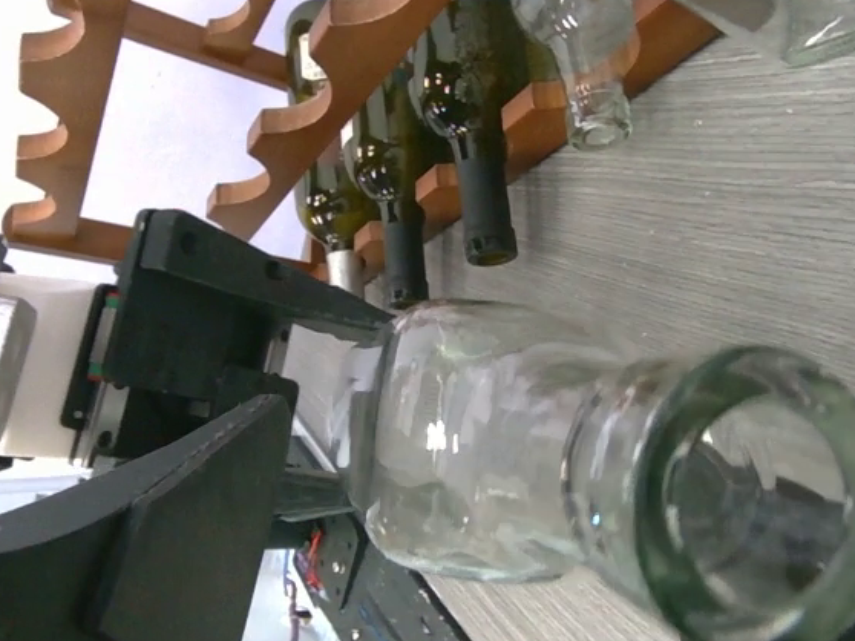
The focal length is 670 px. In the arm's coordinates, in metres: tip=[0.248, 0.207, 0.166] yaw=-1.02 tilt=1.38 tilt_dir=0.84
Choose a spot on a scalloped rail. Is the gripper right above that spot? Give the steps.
Scalloped rail: at (382, 17)
Where the gripper would land: (823, 464)
Gap right in the picture: about -0.076 m
Gap up in the picture: about 0.183 m
Picture right, in the arm's axes = (cos(yaw), sin(yaw)) = (cos(-1.02), sin(-1.02)) = (0.523, -0.852)
Picture up, in the arm's axes = (-sin(yaw), cos(yaw)) = (0.852, 0.523)
Move = gap right * picture right + gap up * picture up = -0.076 * (0.523, -0.852) + 0.183 * (0.852, 0.523) = (0.116, 0.160) m
Target = tip + move = (0.248, 0.207) + (0.116, 0.160) = (0.364, 0.367) m
Length of the move = sqrt(0.116^2 + 0.160^2) = 0.198 m
Lined up (within 0.02 m)? 0.198 >= 0.02, so no
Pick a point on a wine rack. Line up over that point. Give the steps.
Wine rack: at (71, 52)
Where the gripper would land: (823, 464)
Gap right in the picture: about -0.168 m
Gap up in the picture: about 0.179 m
Picture right, in the arm's axes = (cos(yaw), sin(yaw)) = (cos(-1.02), sin(-1.02)) = (0.523, -0.852)
Picture up, in the arm's axes = (-sin(yaw), cos(yaw)) = (0.852, 0.523)
Move = gap right * picture right + gap up * picture up = -0.168 * (0.523, -0.852) + 0.179 * (0.852, 0.523) = (0.065, 0.237) m
Target = tip + move = (0.248, 0.207) + (0.065, 0.237) = (0.313, 0.444) m
Length of the move = sqrt(0.065^2 + 0.237^2) = 0.246 m
Lined up before the move (within 0.02 m)? 0.246 >= 0.02, so no
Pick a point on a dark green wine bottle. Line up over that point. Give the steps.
Dark green wine bottle: at (468, 55)
Where the gripper would land: (823, 464)
Gap right in the picture: about -0.130 m
Gap up in the picture: about 0.245 m
Picture right, in the arm's axes = (cos(yaw), sin(yaw)) = (cos(-1.02), sin(-1.02)) = (0.523, -0.852)
Picture up, in the arm's axes = (-sin(yaw), cos(yaw)) = (0.852, 0.523)
Move = gap right * picture right + gap up * picture up = -0.130 * (0.523, -0.852) + 0.245 * (0.852, 0.523) = (0.141, 0.239) m
Target = tip + move = (0.248, 0.207) + (0.141, 0.239) = (0.389, 0.446) m
Length of the move = sqrt(0.141^2 + 0.239^2) = 0.277 m
Lined up before the move (within 0.02 m)? 0.277 >= 0.02, so no
